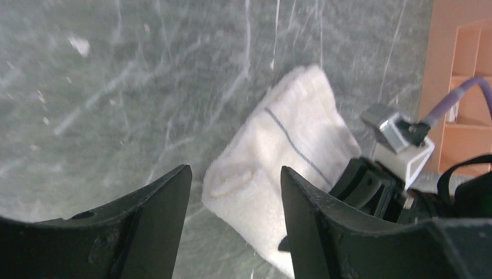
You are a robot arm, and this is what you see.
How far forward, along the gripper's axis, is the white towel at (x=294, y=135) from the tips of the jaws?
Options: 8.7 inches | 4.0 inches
4.0 inches
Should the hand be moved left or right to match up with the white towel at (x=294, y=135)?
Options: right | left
right
